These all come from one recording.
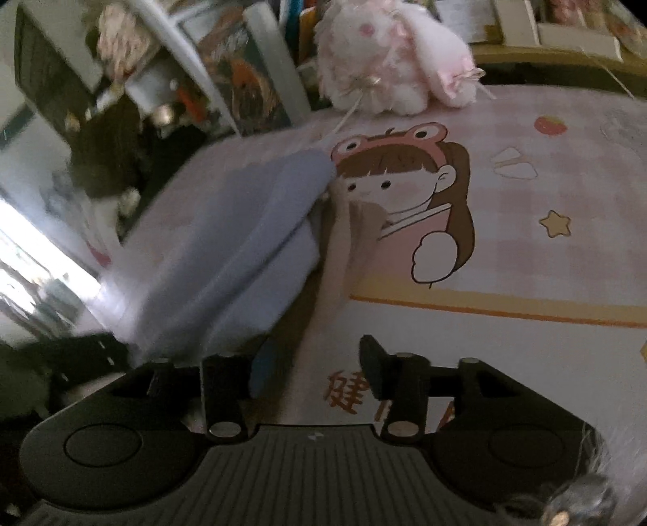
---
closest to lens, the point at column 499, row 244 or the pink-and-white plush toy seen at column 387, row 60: The point at column 499, row 244
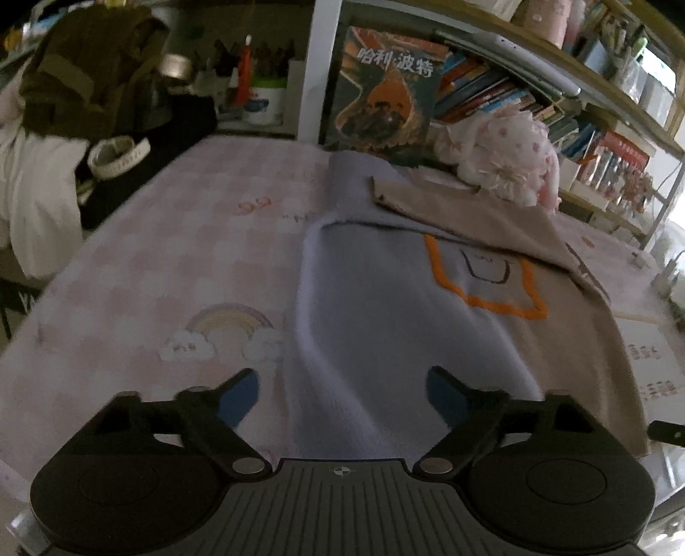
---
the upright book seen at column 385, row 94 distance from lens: 43.7 cm
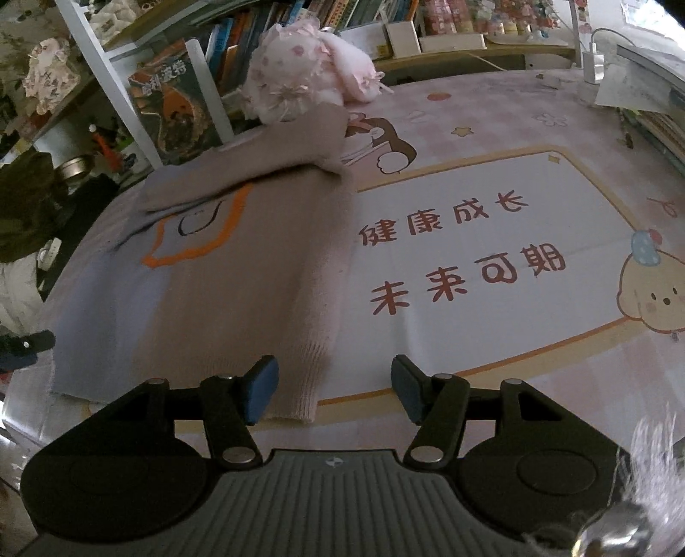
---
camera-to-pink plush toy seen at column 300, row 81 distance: 41.4 cm
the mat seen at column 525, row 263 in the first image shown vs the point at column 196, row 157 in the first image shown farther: The point at column 196, row 157 in the first image shown
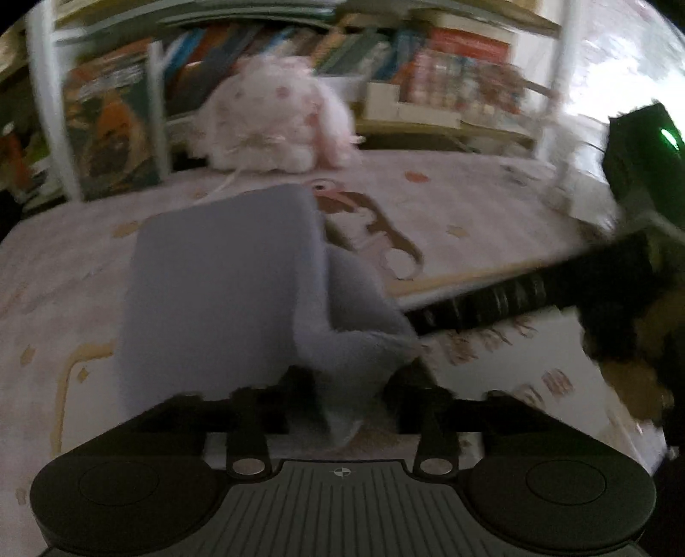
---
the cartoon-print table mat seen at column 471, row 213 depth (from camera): 37.1 cm
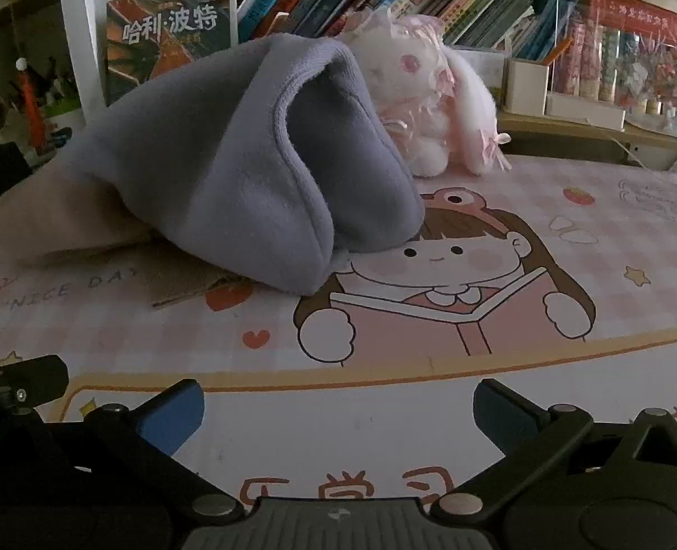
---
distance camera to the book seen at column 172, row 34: 38.3 cm
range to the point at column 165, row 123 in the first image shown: 71.3 cm
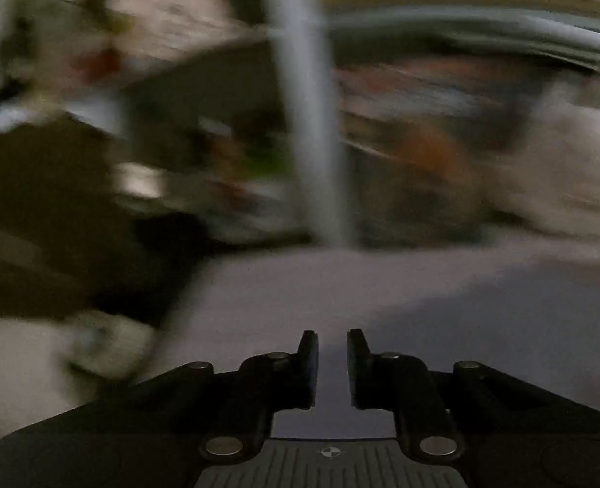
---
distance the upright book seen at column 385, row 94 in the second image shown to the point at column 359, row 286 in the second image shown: 36.0 cm
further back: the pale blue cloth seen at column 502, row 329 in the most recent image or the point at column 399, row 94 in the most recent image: The point at column 399, row 94 in the most recent image
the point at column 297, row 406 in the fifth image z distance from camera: 20.7 cm
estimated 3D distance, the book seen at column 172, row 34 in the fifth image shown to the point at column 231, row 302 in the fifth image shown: 32.4 cm
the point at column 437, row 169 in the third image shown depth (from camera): 27.1 cm
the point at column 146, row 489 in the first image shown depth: 3.5 cm
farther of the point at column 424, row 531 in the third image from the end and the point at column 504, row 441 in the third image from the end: The point at column 504, row 441 in the third image from the end
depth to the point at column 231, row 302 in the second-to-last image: 27.4 cm
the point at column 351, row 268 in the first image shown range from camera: 22.1 cm
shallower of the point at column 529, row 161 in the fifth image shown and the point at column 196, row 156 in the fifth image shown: The point at column 196, row 156 in the fifth image shown
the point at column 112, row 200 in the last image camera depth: 42.4 cm
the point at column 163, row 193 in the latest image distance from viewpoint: 56.1 cm
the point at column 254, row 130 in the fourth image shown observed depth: 37.1 cm
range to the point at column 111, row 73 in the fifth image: 40.7 cm
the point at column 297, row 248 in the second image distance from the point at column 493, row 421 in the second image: 25.0 cm
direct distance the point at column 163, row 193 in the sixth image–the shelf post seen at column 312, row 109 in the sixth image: 28.9 cm
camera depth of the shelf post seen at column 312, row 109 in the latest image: 41.3 cm
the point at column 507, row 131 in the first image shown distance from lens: 22.8 cm
